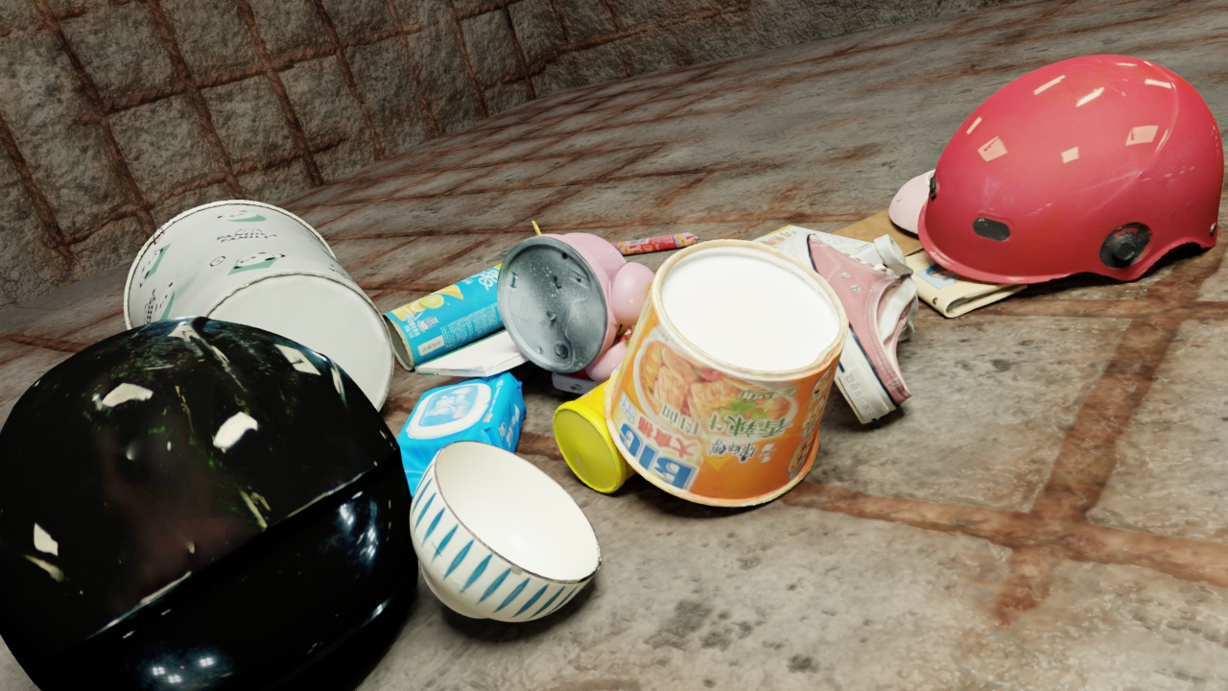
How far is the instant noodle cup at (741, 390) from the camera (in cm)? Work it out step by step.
Endpoints: (784, 253), (678, 497)
Physical span: about 17.2 cm
Apparent span = sqrt((784 - 678)^2 + (497 - 253)^2) = 266 px
Focal length: about 880 px
Depth = focal length * physical span / apparent span = 880 * 17.2 / 266 = 56.9 cm
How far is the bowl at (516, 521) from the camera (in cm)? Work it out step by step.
Endpoints: (410, 534), (595, 534)
Physical span: about 11.0 cm
Apparent span = 595 - 410 = 185 px
Depth = focal length * physical span / apparent span = 880 * 11.0 / 185 = 52.3 cm
